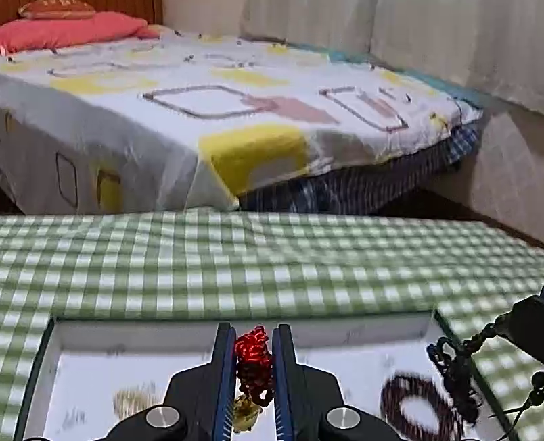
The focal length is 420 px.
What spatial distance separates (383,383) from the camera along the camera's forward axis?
1.012 ft

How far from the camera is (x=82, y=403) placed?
0.254 metres

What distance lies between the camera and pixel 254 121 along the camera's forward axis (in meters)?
0.683

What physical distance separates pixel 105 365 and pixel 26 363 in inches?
2.63

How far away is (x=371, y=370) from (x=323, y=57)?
171.3 cm

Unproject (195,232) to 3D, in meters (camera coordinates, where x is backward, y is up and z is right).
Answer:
(-0.491, -0.014, -0.091)

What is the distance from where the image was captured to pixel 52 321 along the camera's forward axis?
27.9 cm

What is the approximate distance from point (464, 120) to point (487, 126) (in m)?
0.203

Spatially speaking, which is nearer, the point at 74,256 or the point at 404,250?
the point at 74,256

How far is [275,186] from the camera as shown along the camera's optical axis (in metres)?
0.665

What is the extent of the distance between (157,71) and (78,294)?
836 mm

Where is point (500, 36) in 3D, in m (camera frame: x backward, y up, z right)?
(-1.332, 0.719, 0.891)

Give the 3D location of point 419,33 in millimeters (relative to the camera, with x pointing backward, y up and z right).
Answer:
(-1531, 778, 613)

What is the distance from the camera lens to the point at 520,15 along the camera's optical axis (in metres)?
1.234

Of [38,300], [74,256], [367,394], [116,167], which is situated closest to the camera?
[367,394]

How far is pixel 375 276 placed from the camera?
0.433 metres

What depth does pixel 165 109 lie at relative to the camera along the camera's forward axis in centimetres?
68.6

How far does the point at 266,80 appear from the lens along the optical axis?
108.2 cm

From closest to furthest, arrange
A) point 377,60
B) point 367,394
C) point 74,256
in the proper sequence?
1. point 367,394
2. point 74,256
3. point 377,60

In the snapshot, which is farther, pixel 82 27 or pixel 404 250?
pixel 82 27

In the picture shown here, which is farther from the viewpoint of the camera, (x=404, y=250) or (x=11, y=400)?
(x=404, y=250)

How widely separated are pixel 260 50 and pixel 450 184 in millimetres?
1021

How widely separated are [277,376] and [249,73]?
1163 millimetres
